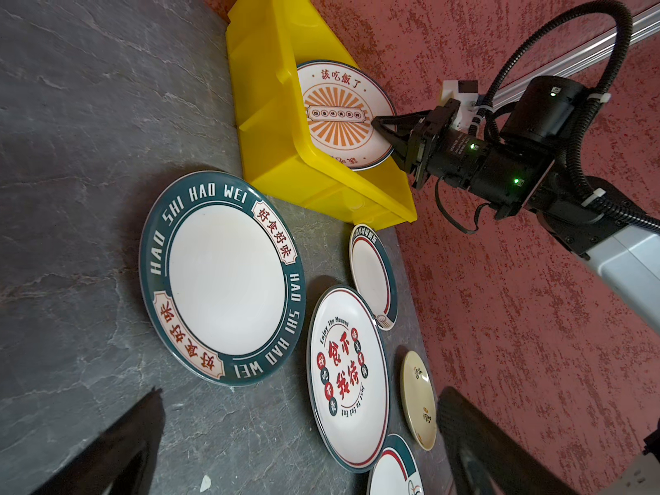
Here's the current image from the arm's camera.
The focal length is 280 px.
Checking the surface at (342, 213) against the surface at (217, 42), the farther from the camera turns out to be the surface at (342, 213).
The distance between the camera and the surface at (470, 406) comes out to 0.09 m.
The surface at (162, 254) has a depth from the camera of 0.20 m.
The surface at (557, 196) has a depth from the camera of 0.30 m.
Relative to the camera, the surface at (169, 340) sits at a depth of 0.18 m.
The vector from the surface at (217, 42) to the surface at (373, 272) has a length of 0.42 m.
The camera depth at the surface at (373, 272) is 0.55 m.
